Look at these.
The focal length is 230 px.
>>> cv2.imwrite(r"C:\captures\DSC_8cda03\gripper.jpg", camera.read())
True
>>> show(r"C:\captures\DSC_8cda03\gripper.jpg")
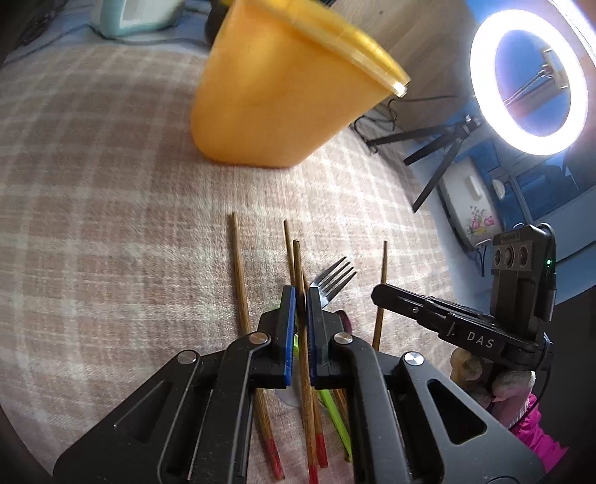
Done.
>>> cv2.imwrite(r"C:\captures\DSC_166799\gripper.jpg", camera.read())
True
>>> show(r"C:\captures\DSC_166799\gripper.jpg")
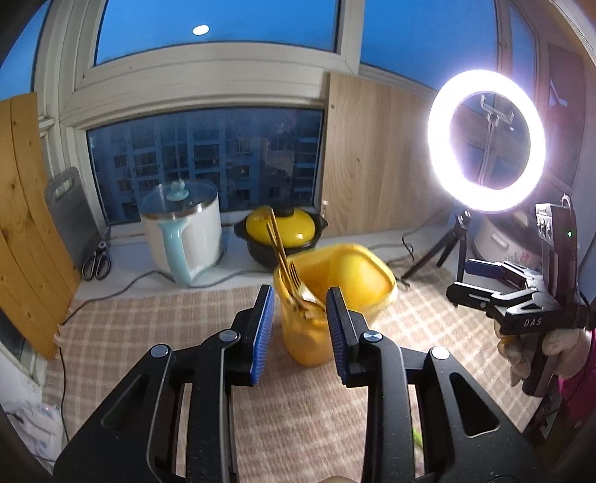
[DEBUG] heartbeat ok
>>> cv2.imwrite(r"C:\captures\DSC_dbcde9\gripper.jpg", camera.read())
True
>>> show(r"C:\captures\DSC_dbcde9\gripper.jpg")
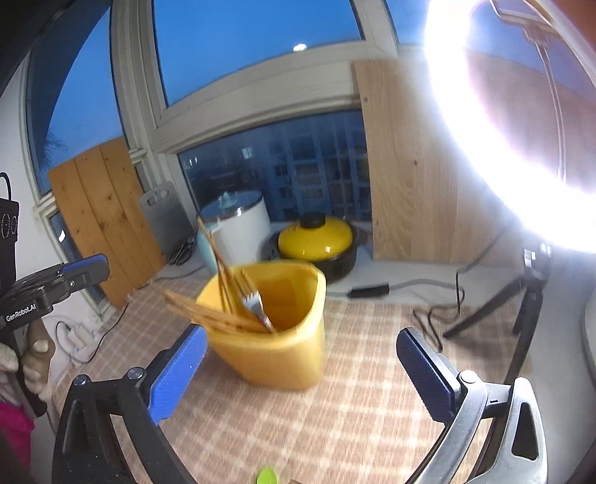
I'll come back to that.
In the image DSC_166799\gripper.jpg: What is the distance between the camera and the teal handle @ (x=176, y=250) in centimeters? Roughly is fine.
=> 34 cm.
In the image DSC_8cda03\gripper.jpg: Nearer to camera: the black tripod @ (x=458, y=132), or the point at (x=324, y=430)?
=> The point at (x=324, y=430).
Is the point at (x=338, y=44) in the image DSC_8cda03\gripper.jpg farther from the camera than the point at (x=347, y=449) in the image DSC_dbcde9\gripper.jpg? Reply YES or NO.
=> NO.
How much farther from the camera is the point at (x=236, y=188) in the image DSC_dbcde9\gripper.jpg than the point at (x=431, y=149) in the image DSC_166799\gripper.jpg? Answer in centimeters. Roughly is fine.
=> 32 cm.
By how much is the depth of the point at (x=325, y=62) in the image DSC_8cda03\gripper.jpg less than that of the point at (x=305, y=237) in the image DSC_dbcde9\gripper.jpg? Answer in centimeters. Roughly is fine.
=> 31 cm.
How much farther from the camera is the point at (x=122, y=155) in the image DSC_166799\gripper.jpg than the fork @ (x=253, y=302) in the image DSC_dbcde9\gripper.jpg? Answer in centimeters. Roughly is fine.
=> 13 cm.
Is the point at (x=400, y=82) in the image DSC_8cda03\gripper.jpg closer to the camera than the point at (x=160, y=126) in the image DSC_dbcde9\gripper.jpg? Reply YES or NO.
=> YES.
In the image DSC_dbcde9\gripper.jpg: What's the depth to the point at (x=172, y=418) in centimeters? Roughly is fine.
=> 24 cm.
